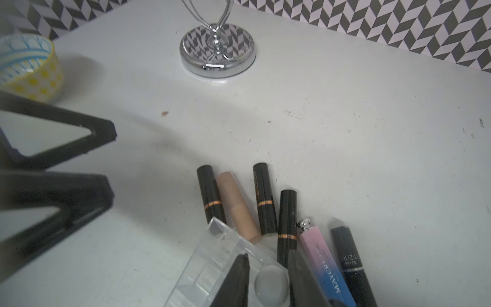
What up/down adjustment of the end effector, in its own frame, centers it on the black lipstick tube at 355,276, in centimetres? down 7.8 centimetres
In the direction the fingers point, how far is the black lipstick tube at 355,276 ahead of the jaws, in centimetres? 3.9 centimetres
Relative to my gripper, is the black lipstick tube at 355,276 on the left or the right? right
